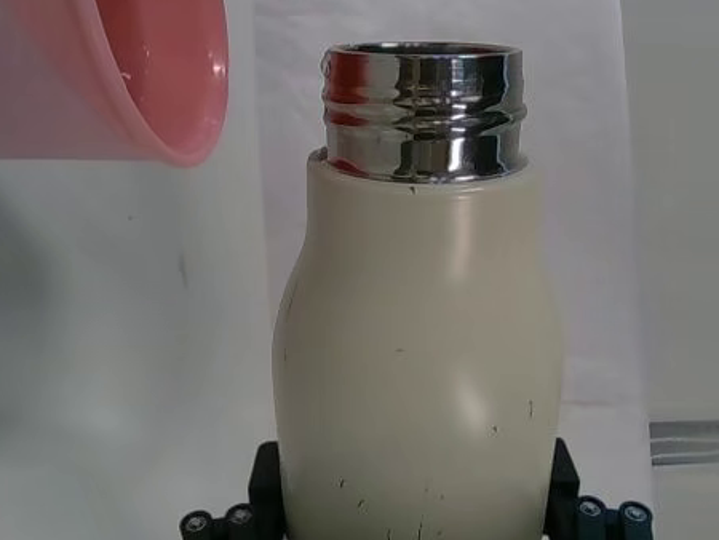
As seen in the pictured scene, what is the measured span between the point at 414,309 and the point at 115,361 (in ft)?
0.587

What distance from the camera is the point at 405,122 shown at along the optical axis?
0.370 feet

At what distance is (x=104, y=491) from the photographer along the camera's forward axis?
0.803 ft

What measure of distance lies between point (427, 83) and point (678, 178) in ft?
2.389

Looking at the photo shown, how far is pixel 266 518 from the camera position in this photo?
0.501 ft

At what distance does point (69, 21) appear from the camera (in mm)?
96

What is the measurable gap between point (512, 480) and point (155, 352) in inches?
8.02

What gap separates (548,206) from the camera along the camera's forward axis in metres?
0.526

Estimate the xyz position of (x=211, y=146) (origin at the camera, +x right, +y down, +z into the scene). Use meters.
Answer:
(-0.033, -0.028, 0.143)

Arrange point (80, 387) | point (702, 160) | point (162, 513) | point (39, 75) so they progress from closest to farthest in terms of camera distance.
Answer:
point (39, 75)
point (80, 387)
point (162, 513)
point (702, 160)

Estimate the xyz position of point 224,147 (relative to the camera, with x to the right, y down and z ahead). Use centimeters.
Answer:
(-8.6, -7.9, 40.6)

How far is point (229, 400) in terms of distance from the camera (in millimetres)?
385

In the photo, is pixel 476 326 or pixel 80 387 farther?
pixel 80 387

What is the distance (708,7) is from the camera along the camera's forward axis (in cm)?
70.7

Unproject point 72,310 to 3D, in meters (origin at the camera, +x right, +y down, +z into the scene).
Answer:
(-0.104, 0.015, 0.232)

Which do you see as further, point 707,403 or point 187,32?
point 707,403

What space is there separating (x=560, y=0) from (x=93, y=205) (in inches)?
17.21

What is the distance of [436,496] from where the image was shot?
5.09 inches

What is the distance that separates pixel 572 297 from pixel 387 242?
1.462 ft

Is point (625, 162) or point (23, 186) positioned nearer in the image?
point (23, 186)

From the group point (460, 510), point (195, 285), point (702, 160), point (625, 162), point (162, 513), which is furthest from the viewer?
point (702, 160)

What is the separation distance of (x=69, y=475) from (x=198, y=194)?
0.577 feet

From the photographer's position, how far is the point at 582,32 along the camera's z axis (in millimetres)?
520
